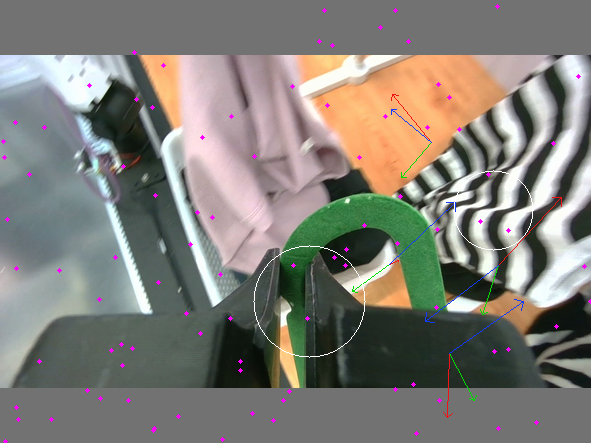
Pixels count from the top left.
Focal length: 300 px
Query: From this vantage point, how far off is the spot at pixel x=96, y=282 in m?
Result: approx. 0.501 m
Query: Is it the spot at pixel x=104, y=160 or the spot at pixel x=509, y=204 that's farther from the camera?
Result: the spot at pixel x=104, y=160
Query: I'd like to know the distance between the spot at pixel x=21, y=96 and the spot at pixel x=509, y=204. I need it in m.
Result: approx. 0.891 m
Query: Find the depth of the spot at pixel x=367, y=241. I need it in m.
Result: approx. 0.441 m
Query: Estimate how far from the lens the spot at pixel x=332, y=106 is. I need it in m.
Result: approx. 0.641 m
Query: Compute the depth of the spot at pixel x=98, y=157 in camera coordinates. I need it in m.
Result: approx. 0.573 m
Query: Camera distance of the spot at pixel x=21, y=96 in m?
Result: approx. 0.621 m
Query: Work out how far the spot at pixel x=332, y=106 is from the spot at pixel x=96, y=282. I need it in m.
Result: approx. 0.566 m
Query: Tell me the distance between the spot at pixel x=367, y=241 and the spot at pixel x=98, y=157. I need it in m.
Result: approx. 0.529 m
